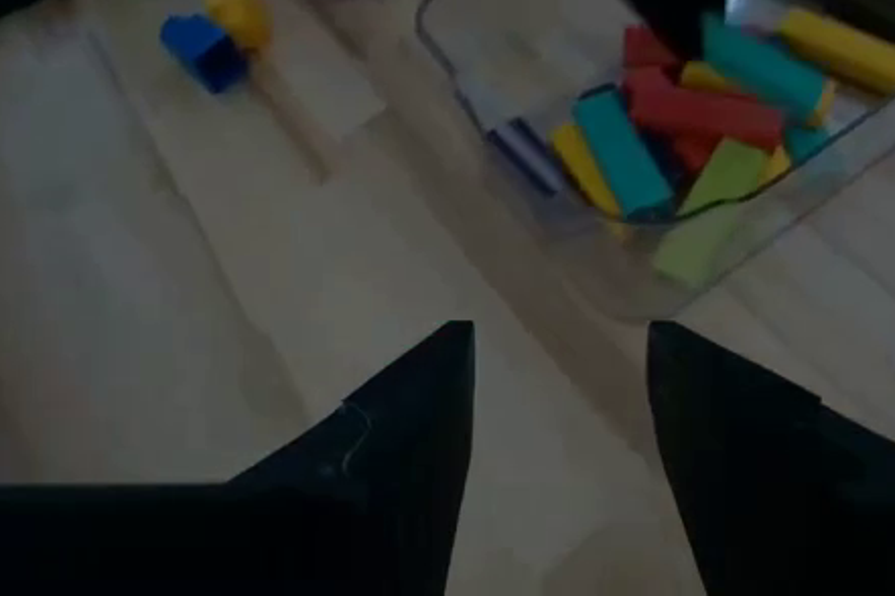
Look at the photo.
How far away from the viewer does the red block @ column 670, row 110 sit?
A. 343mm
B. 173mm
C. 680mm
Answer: A.
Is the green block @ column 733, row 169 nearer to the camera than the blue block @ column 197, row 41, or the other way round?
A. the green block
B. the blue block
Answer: A.
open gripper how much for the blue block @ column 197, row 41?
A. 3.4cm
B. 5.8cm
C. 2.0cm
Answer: A.
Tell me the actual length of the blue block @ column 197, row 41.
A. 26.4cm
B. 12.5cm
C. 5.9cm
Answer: C.
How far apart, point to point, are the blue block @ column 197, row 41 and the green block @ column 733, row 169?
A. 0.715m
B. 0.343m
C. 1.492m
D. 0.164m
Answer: B.
